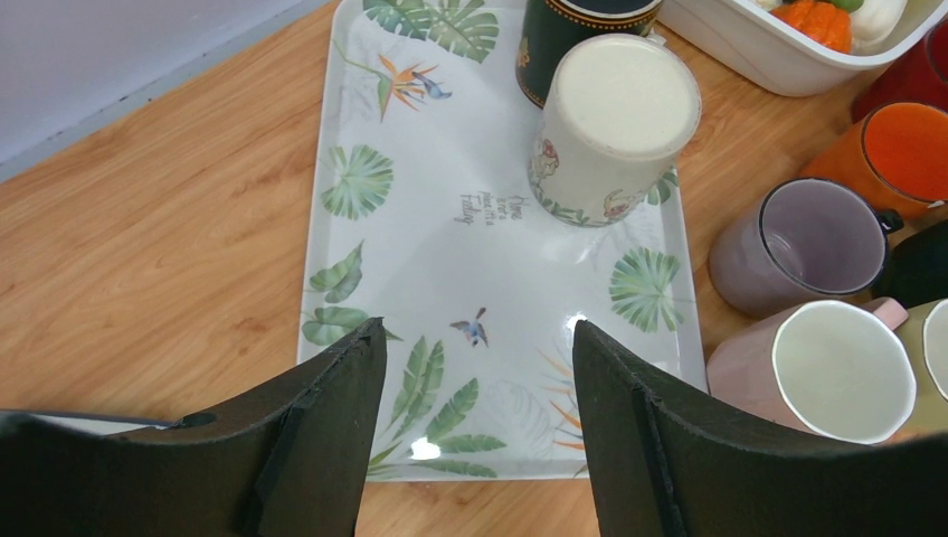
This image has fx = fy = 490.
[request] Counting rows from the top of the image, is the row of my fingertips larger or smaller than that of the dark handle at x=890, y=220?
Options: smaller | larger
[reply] larger
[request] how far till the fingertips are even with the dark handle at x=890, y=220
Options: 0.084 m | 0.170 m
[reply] 0.170 m
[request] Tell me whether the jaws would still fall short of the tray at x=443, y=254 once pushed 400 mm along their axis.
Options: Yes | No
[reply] No
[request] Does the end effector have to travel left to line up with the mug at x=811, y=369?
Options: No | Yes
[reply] No
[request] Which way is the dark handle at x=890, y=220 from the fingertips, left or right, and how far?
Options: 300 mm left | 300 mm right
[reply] 300 mm right
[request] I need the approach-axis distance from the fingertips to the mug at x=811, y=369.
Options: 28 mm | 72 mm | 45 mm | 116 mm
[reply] 72 mm
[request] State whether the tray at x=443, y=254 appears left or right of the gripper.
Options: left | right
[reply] left
